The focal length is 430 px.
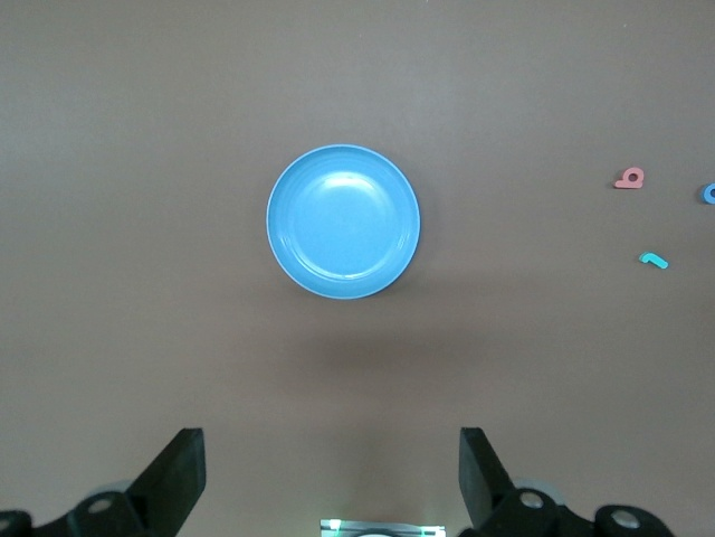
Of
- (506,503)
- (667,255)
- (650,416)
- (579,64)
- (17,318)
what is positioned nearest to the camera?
(506,503)

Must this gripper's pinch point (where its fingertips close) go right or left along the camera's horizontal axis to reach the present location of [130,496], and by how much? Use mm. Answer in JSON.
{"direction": "left", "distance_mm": 50}

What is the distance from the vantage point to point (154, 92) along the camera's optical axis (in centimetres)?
56.2

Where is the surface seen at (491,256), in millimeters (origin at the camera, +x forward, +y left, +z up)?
(572, -172, 22)

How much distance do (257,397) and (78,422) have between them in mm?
299

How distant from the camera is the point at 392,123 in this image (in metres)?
0.546

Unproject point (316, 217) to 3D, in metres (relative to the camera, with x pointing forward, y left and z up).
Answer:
(0.572, 0.058, 0.074)

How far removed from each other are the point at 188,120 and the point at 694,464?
84.4cm

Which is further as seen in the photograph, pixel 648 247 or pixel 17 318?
pixel 17 318

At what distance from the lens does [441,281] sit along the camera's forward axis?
58.4 centimetres

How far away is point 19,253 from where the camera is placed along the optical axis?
627 millimetres

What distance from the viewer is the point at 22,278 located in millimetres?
634

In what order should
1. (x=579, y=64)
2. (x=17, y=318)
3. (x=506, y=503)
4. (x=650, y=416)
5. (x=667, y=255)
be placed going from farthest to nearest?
(x=17, y=318) → (x=650, y=416) → (x=667, y=255) → (x=579, y=64) → (x=506, y=503)

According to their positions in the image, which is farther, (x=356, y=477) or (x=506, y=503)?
(x=356, y=477)

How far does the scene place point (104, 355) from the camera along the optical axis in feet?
2.132

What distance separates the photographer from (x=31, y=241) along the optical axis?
621mm

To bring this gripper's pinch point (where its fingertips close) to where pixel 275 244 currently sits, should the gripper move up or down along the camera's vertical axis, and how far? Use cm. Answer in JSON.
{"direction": "up", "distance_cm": 10.0}

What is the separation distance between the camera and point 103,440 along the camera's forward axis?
2.237ft

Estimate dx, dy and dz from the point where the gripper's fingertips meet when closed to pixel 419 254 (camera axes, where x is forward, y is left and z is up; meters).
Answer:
(0.415, -0.088, 0.088)

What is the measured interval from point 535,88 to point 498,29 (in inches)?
3.26

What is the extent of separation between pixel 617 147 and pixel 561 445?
0.414 metres

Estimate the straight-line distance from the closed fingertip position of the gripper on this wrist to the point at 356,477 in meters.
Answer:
0.551

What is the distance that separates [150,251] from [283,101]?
279mm

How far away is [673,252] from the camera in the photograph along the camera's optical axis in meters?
0.551

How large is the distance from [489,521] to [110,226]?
0.648 m

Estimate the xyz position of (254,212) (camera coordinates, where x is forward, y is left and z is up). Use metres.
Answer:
(0.585, 0.144, 0.083)

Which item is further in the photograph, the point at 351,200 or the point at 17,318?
the point at 17,318
